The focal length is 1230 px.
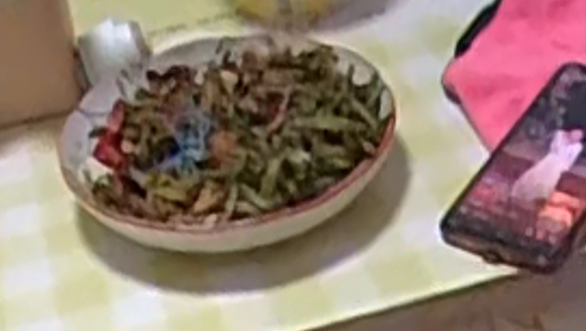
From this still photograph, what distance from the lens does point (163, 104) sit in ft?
2.698

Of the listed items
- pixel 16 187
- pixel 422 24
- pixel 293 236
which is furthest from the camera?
pixel 422 24

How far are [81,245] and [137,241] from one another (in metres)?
0.042

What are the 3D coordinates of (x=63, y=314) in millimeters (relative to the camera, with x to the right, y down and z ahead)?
(-131, 85, 705)

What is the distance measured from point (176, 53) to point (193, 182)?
0.501 feet

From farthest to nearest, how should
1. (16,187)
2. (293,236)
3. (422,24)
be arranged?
(422,24) → (16,187) → (293,236)

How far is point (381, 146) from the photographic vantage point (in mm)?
735

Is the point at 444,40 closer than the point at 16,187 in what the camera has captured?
No

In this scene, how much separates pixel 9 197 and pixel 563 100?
0.363 metres

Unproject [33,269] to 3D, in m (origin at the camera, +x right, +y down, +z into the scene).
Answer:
(-0.155, 0.062, 0.740)

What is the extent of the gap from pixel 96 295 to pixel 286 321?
117 millimetres

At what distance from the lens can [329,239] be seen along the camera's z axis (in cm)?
74.1

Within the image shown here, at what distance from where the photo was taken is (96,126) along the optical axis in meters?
0.818

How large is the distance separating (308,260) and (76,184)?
155 millimetres

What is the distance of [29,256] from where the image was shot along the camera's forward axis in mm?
749

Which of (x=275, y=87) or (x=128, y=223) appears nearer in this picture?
(x=128, y=223)

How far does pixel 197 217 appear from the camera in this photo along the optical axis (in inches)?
28.05

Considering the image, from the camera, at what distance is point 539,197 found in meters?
0.719

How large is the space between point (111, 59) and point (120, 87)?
0.049m

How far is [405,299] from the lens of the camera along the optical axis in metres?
0.688

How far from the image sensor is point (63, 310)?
0.709 metres

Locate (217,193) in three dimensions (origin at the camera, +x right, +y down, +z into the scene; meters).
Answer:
(-0.045, 0.016, 0.727)

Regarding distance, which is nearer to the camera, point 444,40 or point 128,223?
point 128,223
